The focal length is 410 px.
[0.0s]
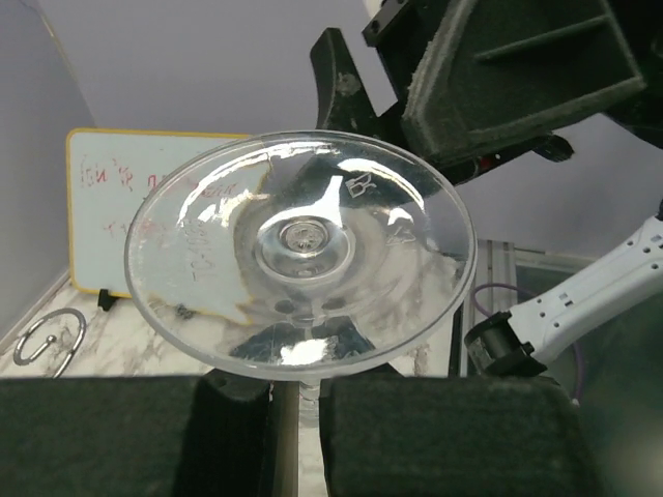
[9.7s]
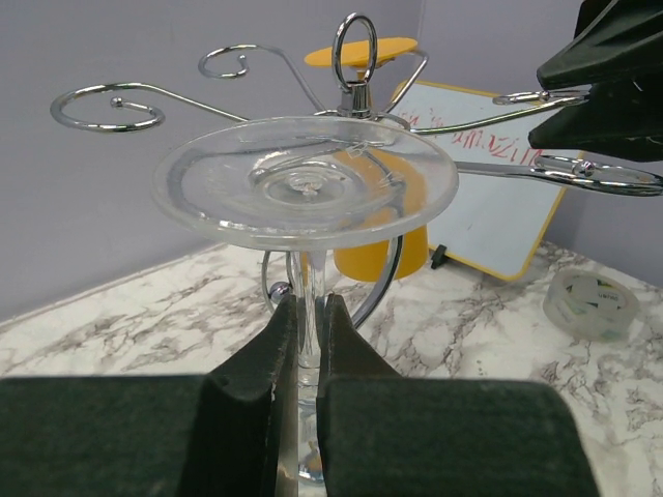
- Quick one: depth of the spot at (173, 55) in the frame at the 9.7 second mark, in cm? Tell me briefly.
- Looks like 53.0 cm.
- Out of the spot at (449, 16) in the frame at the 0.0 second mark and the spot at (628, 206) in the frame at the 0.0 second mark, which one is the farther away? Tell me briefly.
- Probably the spot at (628, 206) in the frame at the 0.0 second mark.
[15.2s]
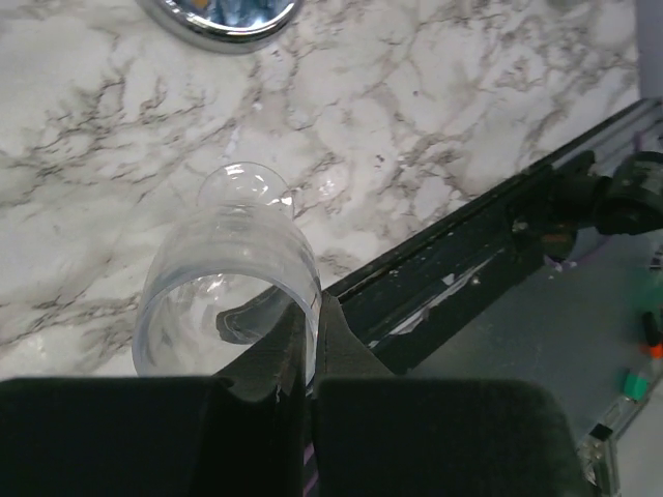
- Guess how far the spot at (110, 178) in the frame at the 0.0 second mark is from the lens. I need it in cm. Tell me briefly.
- 66.8 cm or so.
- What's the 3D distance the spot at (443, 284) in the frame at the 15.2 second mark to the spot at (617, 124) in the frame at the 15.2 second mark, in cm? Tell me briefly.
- roughly 41.3 cm
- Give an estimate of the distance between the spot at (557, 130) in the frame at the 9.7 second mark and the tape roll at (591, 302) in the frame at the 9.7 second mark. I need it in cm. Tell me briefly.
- Somewhere around 38.8 cm.
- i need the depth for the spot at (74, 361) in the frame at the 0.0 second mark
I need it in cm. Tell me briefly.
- I'd estimate 63.6 cm.
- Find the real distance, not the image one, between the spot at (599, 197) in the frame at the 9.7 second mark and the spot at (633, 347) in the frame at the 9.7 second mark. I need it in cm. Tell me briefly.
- About 29.4 cm.
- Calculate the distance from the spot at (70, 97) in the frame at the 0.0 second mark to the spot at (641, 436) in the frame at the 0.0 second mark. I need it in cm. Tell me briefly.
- It's about 105.3 cm.
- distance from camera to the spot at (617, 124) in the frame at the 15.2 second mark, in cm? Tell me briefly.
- Roughly 61.9 cm.
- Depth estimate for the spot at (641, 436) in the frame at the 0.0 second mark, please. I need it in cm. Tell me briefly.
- Around 52.6 cm.
